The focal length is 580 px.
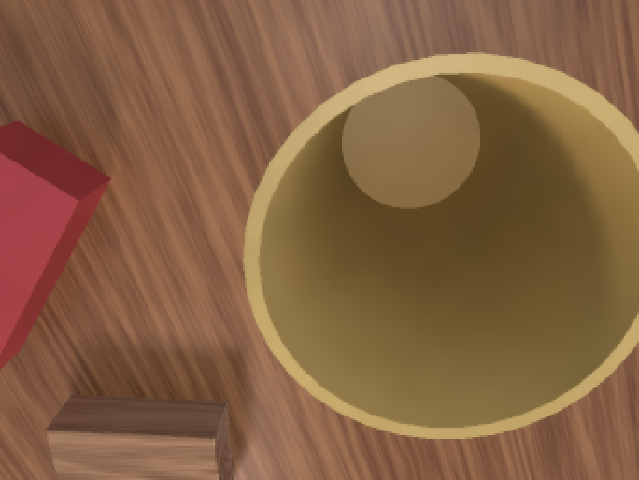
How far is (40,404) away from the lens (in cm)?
27.1

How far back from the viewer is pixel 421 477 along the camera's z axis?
0.891ft

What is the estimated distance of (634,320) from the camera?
0.11m

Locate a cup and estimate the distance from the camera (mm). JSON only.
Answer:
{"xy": [458, 245], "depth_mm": 185}

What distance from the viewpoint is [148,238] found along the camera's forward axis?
0.771 ft

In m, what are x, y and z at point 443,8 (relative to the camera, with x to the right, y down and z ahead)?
(0.041, -0.077, 0.195)

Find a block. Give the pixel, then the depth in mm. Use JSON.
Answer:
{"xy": [142, 456], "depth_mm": 247}

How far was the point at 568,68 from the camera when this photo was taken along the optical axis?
20.0 centimetres

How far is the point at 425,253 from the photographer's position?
18.8 cm

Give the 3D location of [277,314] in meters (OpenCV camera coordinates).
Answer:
(-0.009, 0.016, 0.120)

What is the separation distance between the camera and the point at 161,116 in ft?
0.71

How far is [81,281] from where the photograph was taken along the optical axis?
245 mm
